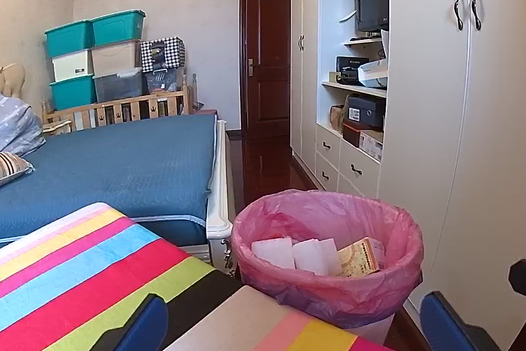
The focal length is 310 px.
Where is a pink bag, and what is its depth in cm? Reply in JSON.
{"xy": [344, 302], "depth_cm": 27.8}
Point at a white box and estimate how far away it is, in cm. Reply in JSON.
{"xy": [114, 58], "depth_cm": 252.9}
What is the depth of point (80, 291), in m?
0.277
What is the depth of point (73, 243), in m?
0.360
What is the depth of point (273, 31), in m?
3.357
